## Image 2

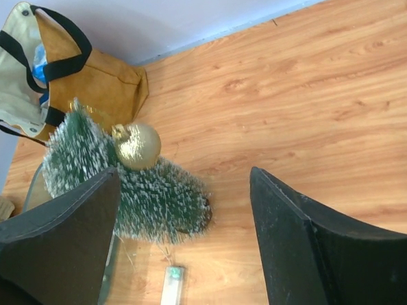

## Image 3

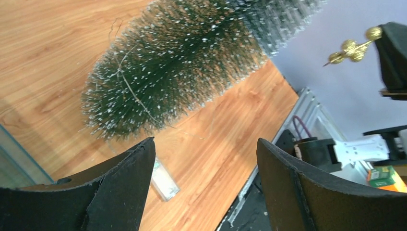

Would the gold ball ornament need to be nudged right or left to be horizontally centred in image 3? left
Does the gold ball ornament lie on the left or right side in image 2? left
